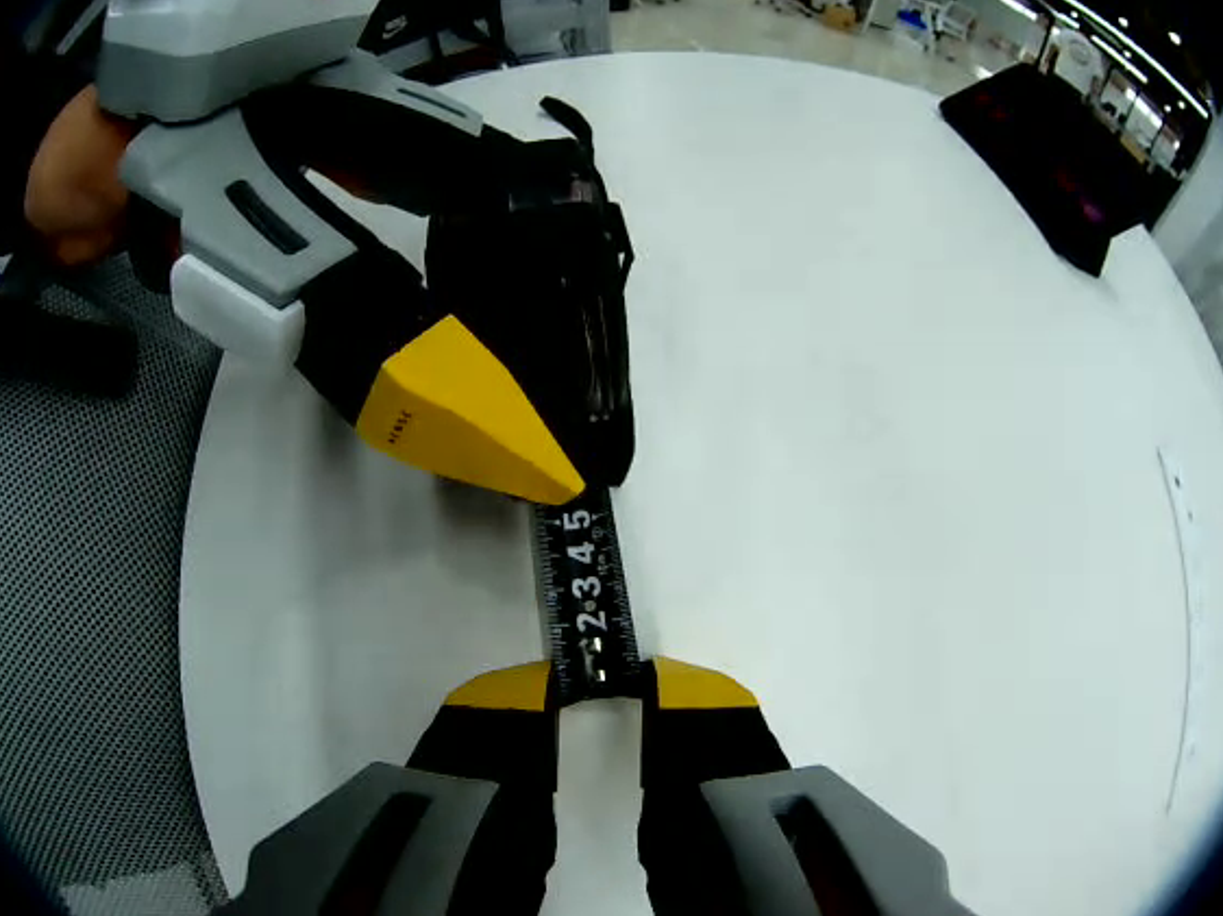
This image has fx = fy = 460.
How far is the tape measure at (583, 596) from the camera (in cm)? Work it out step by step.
Physical span ≈ 2.3 cm
Opposite edges: (540, 605), (625, 589)
Span in pixels = √((625 − 540)² + (605 − 589)²) = 86 px
Depth = focal length × physical span ÷ span in pixels = 460 × 2.3 ÷ 86 = 12.3 cm
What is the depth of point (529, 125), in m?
0.264
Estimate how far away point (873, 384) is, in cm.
16.1
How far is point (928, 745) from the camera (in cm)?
10.3
